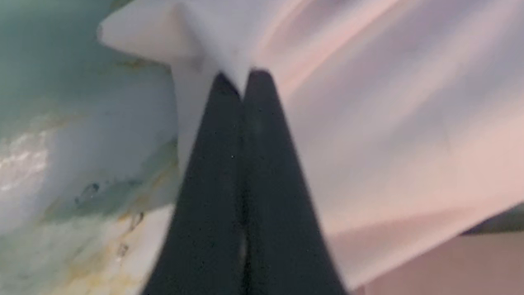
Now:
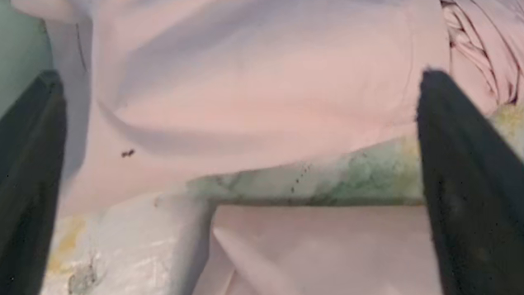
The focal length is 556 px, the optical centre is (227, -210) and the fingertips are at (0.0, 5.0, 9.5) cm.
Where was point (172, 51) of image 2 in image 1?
[348, 113]
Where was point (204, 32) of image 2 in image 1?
[384, 74]
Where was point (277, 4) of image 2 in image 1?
[480, 20]
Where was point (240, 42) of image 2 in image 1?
[440, 96]
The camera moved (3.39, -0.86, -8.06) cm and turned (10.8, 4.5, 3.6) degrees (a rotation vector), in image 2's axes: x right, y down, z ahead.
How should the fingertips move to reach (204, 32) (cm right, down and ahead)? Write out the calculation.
Same point in image 1: (384, 74)
Lens distortion: small
With the camera's turn undone = (384, 74) rotated by (-10.8, -4.5, -3.6) degrees = (377, 203)
Shift in x = 377 - 204 = 173 px
Pixels from centre = 377 - 227 = 150 px
Depth = (focal length * move right - pixels from centre * move ahead) / shift = (556 * 3.39 - 150 * (-8.06)) / 173 = (1884.84 - (-1209)) / 173 = 3093.84 / 173 = 17.9 cm
Right of the camera ≈ -0.8 cm
Down from the camera ≈ 7.3 cm
From the fingertips = (right, down, depth) - fingertips = (-0.8, 7.3, 17.9) - (0.0, 5.0, 9.5) = (-0.8, 2.3, 8.4) cm
Between the fingers? no
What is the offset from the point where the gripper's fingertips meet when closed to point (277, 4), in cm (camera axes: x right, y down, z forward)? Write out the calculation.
Same point in image 1: (480, 20)
Lens distortion: small
With the camera's turn undone = (480, 20) rotated by (-10.8, -4.5, -3.6) degrees = (469, 127)
Shift in x = 469 - 277 = 192 px
Pixels from centre = 469 - 227 = 242 px
Depth = (focal length * move right - pixels from centre * move ahead) / shift = (556 * 3.39 - 242 * (-8.06)) / 192 = (1884.84 - (-1950.52)) / 192 = 3835.36 / 192 = 20.0 cm
Right of the camera ≈ 1.8 cm
Down from the camera ≈ 7.2 cm
From the fingertips = (right, down, depth) - fingertips = (1.8, 7.2, 20.0) - (0.0, 5.0, 9.5) = (1.8, 2.2, 10.5) cm
Between the fingers? no
